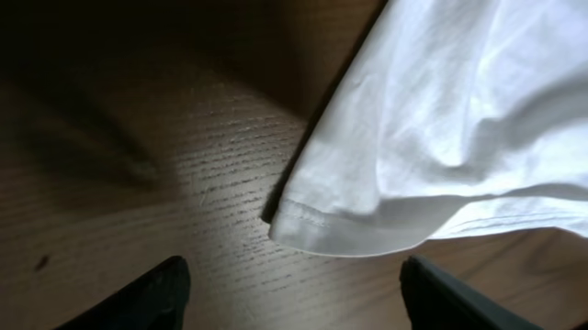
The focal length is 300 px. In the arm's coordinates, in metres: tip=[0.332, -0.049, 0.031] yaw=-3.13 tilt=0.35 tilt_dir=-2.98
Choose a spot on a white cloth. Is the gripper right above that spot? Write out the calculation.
White cloth: pixel (444, 157)
Going straight down, the gripper lands at: (260, 204)
Gap right in the image: about 0.100 m
Gap up in the image: about 0.010 m
Image right, in the arm's axes = (cos(yaw), sin(yaw)) = (cos(-3.13), sin(-3.13)) = (-1.000, -0.012)
Image up, in the arm's axes = (-sin(yaw), cos(yaw)) = (0.012, -1.000)
Move = gap right * image right + gap up * image up = 0.100 * (-1.000, -0.012) + 0.010 * (0.012, -1.000) = (-0.100, -0.011) m
New position = tip + move = (0.332, -0.049) + (-0.100, -0.011) = (0.232, -0.060) m
Distance to move = sqrt((-0.100)^2 + (-0.011)^2) = 0.101 m
Lined up (within 0.02 m)? 0.101 >= 0.02, so no
